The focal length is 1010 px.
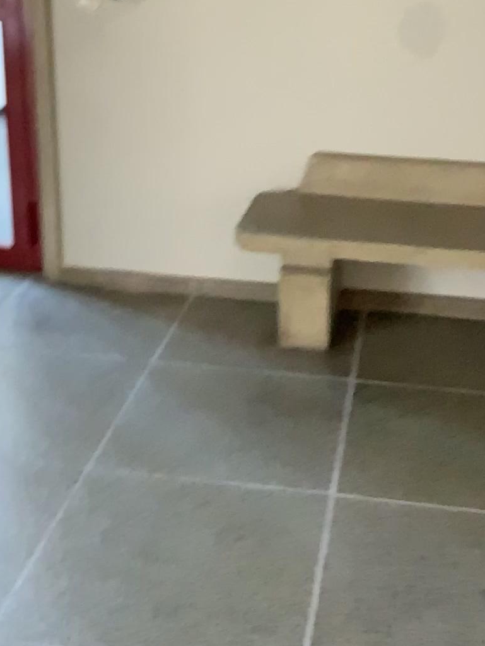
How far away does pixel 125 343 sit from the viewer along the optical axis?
3616 millimetres

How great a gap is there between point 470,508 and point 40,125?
7.37 ft

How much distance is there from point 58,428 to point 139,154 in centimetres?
128

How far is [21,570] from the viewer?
2471 mm

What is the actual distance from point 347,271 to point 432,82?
76 cm

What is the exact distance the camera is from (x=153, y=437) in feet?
9.97

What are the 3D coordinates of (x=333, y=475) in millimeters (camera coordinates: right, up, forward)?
(252, -419, 2850)

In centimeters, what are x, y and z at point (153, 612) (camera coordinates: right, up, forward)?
(-20, -64, 234)

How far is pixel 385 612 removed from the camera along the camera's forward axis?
7.67 ft

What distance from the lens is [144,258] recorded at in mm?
4063

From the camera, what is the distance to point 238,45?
3665 mm

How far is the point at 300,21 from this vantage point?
3.59 meters

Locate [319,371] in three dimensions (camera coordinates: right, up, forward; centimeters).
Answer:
(26, -16, 344)

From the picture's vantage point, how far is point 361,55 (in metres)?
3.60

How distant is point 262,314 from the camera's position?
12.7 feet
